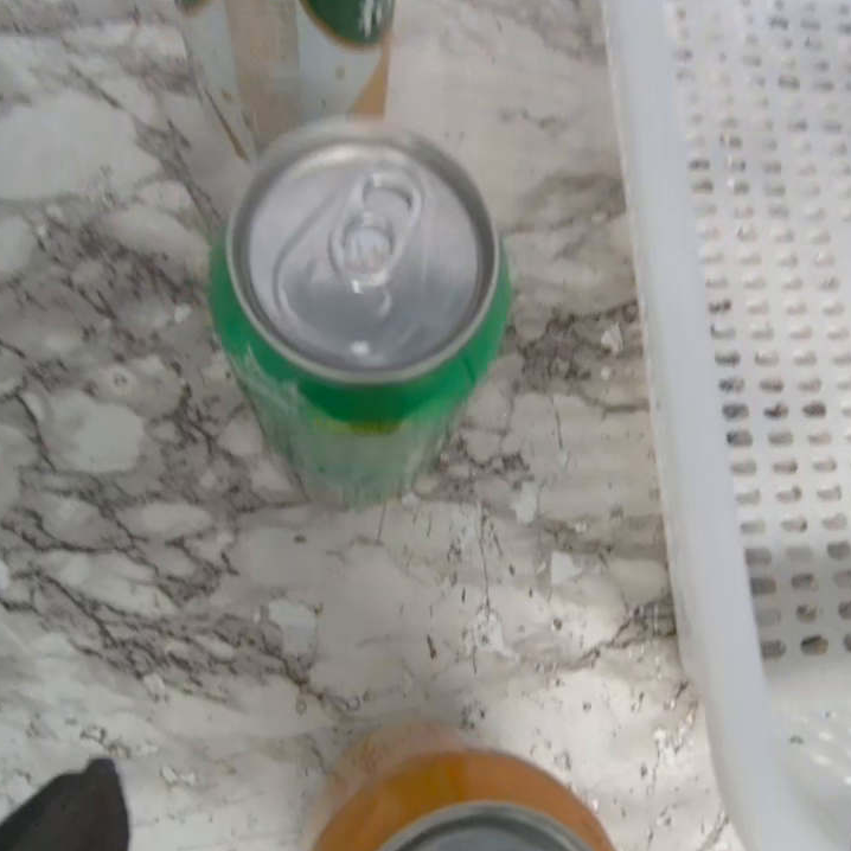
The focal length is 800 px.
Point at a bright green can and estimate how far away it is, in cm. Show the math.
Position in the image: (354, 268)
Edges: (223, 234), (477, 382)
Size in pixels = sqrt((477 - 223)^2 + (382 - 234)^2) = 294 px
Real size ≈ 5.8 cm
Depth = focal length * real size / size in pixels = 800 * 5.8 / 294 = 15.8 cm
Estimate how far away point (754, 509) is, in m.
0.276
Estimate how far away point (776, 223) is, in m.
0.315
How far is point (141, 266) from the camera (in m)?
0.267
